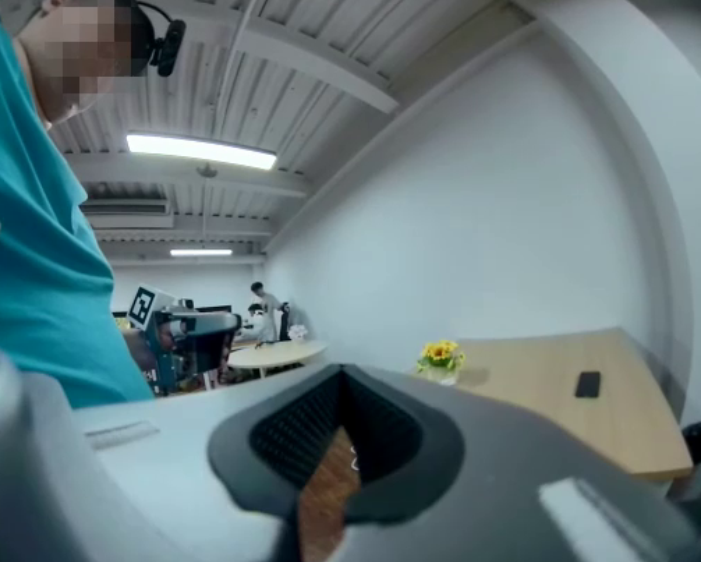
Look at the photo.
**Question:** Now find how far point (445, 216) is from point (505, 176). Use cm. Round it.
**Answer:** 48 cm.

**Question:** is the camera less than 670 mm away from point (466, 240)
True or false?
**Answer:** False.

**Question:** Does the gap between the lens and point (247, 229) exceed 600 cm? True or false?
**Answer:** False.

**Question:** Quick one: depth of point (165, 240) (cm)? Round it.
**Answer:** 388 cm.

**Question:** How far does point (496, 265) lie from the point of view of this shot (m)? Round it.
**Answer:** 1.15 m.

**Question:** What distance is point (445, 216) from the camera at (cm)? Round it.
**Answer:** 139 cm.

